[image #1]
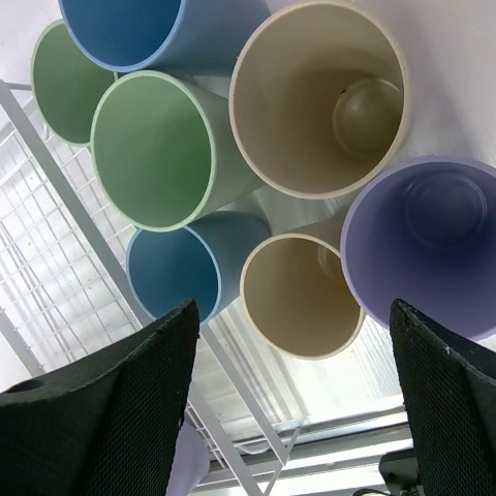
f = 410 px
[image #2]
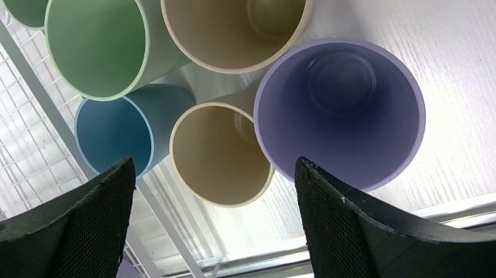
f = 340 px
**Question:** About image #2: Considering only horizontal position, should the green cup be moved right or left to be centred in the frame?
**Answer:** Right

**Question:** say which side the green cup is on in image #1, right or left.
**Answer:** Left

